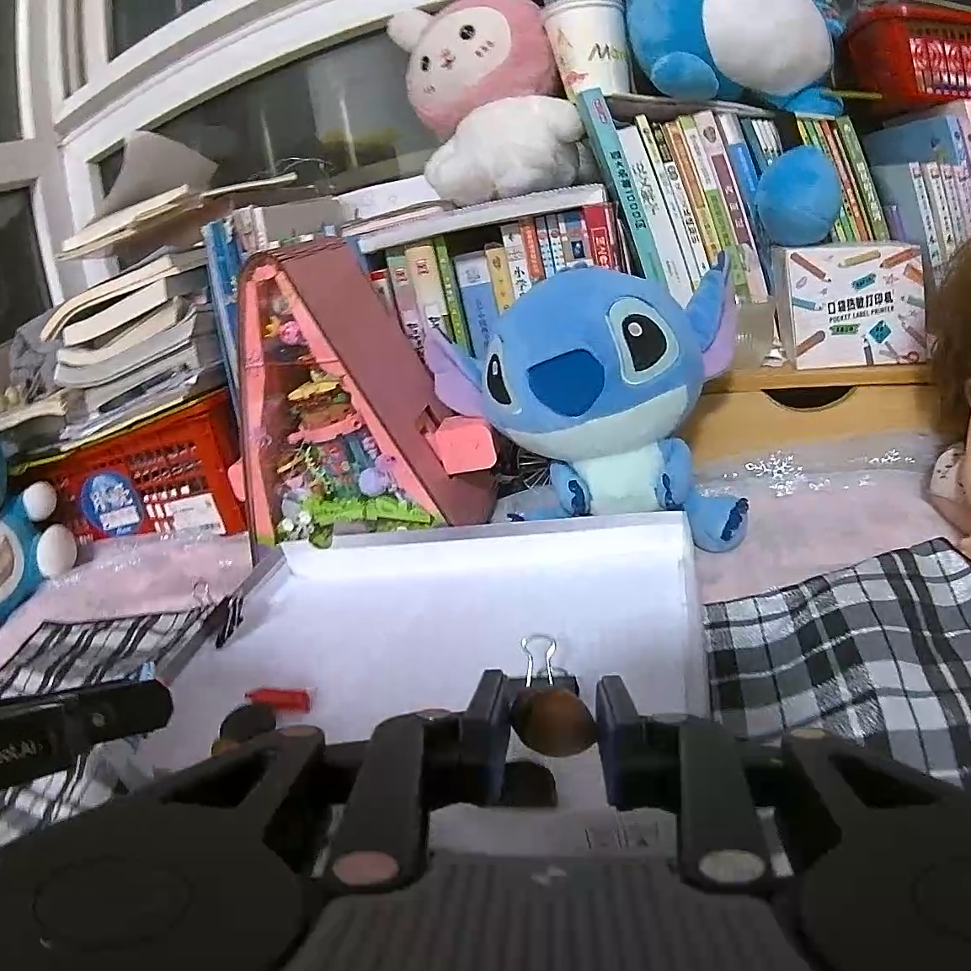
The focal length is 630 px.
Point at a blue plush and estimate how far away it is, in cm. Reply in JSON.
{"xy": [593, 366], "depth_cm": 35.1}
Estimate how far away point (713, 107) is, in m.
0.415
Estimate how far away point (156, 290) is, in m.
0.427
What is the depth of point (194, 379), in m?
0.460
